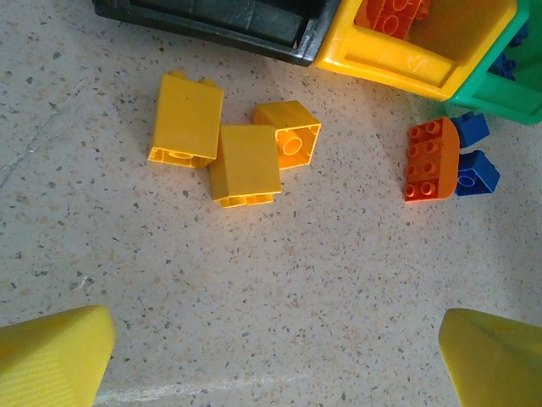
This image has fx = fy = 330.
Assuming grippers parked at each side edge of the image and the closer one picks things up, will the right gripper pick up the yellow lego at (187, 126)? Return JSON. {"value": "no"}
If the image is split into two equal columns numbered 0 and 1 from the right, which holds the yellow lego at (187, 126), column 1 or column 0? Return JSON. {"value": "column 1"}
